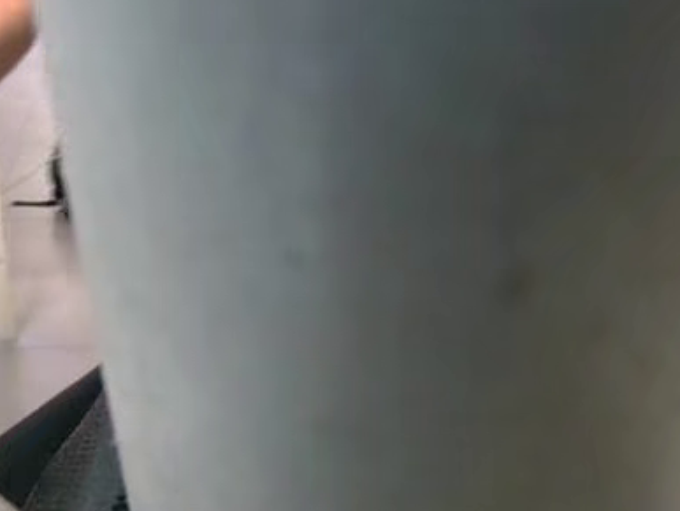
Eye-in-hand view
Input: Estimate how far the point at (148, 434) lies from the point at (76, 46) in the physical scene.
[A] 1.3 inches [B] 1.9 inches [C] 0.9 inches
Output: A
Input: What's the depth to the point at (405, 309)?
[A] 0.5 inches [B] 1.0 inches [C] 2.0 inches [D] 0.2 inches
Output: C
Input: Let me check the distance from the point at (405, 309) to the point at (477, 278).
Output: 0.2 inches
Input: How much distance separates the camera from the point at (76, 46)?
[A] 3.7 inches [B] 2.0 inches
Output: B
Input: Guess how far the point at (373, 253) is from the lens.
[A] 5.0 inches [B] 3.1 inches [C] 1.9 inches
Output: C
Input: Not the pixel distance, the real one: how far is the point at (480, 269) from the point at (343, 262)?
Output: 0.4 inches
Input: How far back from the lens is the point at (480, 269)?
[A] 1.4 inches [B] 0.9 inches [C] 2.0 inches [D] 2.8 inches
Output: C
